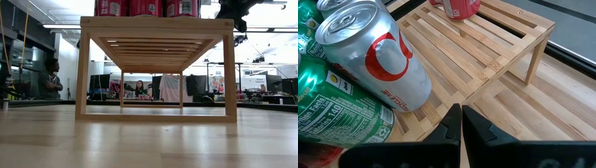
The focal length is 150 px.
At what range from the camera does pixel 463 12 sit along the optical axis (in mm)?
256

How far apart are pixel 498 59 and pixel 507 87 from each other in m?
0.177

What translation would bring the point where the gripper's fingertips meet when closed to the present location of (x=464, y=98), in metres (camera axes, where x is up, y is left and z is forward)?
(0.000, -0.009, 0.090)

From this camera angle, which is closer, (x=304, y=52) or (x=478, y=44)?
(x=304, y=52)

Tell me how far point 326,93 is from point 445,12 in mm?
229

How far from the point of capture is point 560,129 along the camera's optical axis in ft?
0.964

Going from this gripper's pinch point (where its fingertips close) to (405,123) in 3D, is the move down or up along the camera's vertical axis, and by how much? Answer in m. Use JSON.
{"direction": "down", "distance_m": 0.034}

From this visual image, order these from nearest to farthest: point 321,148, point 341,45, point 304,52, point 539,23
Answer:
point 341,45 < point 304,52 < point 321,148 < point 539,23

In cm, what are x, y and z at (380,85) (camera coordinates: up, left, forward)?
(-0.1, 6.1, 13.2)

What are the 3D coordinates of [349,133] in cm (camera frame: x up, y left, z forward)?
(-4.6, 9.4, 13.9)

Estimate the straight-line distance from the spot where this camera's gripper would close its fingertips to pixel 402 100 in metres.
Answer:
0.082

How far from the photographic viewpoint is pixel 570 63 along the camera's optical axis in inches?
13.89

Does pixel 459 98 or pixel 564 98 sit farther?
pixel 564 98

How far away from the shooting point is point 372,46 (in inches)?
4.31

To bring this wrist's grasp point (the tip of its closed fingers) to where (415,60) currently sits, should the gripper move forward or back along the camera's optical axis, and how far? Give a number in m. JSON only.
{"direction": "forward", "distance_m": 0.045}

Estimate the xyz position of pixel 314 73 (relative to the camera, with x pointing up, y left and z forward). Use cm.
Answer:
(0.7, 9.8, 10.8)

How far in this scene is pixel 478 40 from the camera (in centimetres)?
24.3

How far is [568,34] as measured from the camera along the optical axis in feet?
4.586

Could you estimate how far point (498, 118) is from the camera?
0.336 metres

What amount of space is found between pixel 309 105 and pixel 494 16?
0.888ft

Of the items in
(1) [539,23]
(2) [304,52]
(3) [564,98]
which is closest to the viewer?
(2) [304,52]

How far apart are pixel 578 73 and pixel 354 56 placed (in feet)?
1.426

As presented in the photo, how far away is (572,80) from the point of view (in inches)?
13.30

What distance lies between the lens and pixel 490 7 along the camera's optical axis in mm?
281

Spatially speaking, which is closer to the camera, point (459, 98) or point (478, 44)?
point (459, 98)

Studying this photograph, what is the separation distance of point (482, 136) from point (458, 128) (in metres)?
0.012

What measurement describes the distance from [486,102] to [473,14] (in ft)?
0.661
